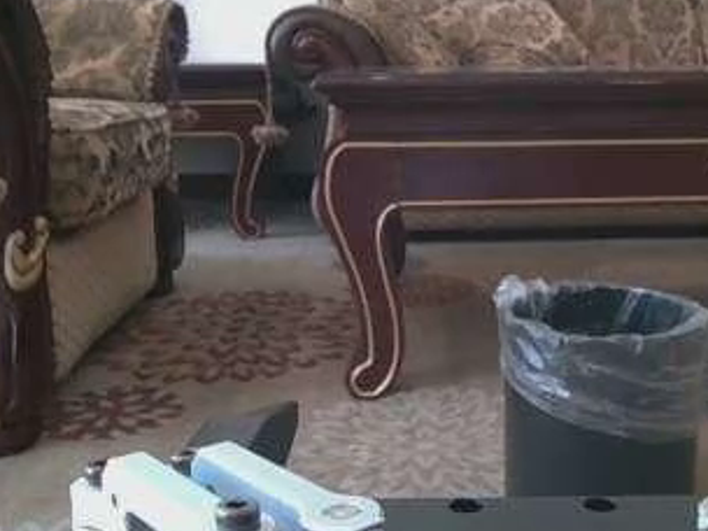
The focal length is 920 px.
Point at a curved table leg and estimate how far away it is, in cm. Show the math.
Pixel: (355, 196)
Edge pixels: (348, 155), (389, 389)
Span in the image = sqrt((389 - 348)^2 + (389 - 155)^2) = 238 px
Physical span: about 37.9 cm
Distance = focal length * physical span / span in the image = 920 * 37.9 / 238 = 146.5 cm
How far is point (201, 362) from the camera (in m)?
1.626
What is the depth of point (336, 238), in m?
1.423
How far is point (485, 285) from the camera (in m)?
2.152
